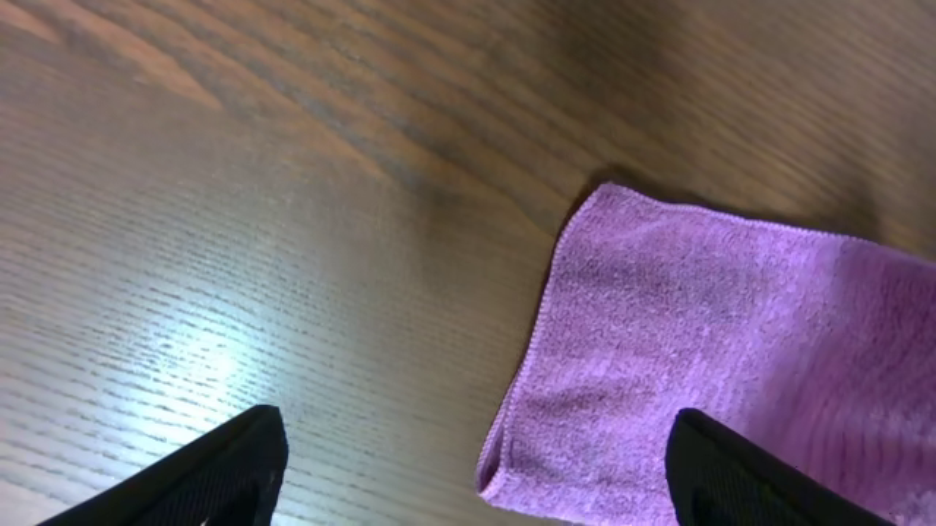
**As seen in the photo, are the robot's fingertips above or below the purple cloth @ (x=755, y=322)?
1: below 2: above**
1

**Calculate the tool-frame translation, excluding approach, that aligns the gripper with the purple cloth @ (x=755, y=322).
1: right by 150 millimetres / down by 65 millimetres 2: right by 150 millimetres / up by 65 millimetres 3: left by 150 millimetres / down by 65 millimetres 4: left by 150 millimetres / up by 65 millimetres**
1

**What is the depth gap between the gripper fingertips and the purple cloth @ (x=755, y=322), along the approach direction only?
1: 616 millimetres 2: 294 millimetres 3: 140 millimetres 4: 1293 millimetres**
3

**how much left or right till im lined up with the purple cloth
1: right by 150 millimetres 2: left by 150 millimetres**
1

